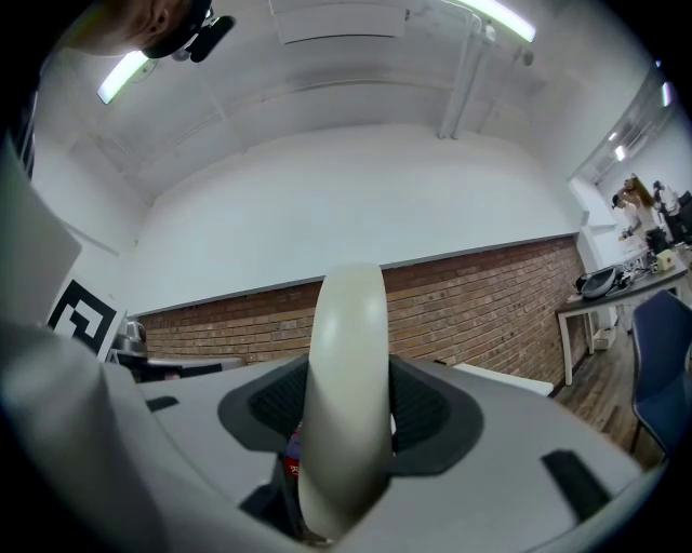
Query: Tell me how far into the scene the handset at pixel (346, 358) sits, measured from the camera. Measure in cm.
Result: Roughly 9.8 centimetres.
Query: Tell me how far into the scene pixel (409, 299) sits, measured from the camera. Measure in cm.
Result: Roughly 98.4 centimetres.
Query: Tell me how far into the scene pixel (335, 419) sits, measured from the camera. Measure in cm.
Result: Roughly 8.0 centimetres.
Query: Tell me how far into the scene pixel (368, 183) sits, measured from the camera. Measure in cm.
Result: Roughly 114.7 centimetres.
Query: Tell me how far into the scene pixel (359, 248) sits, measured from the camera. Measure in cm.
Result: Roughly 95.8 centimetres.
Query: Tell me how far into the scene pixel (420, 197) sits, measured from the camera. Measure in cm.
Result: Roughly 108.4 centimetres.
